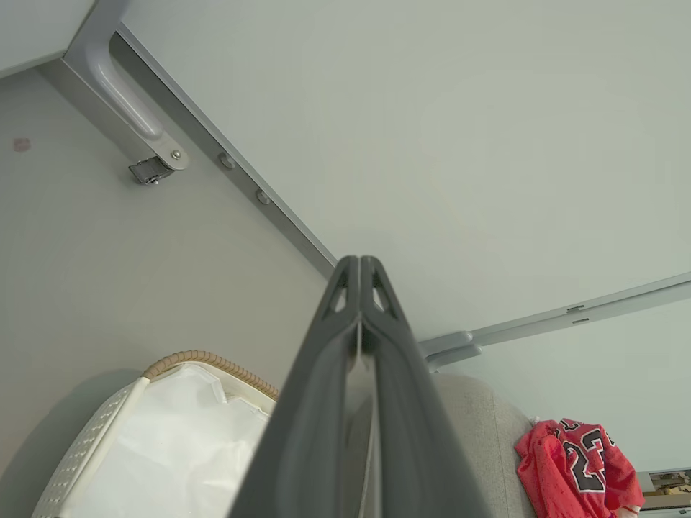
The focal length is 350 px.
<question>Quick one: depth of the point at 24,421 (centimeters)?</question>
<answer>36cm.</answer>
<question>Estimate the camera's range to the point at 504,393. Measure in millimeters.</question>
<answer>1067mm.</answer>
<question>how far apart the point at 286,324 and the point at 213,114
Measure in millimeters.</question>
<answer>425mm.</answer>
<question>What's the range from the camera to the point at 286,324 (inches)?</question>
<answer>29in.</answer>
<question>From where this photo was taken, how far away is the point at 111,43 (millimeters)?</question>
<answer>573mm.</answer>
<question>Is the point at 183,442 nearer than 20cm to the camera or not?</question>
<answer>Nope.</answer>
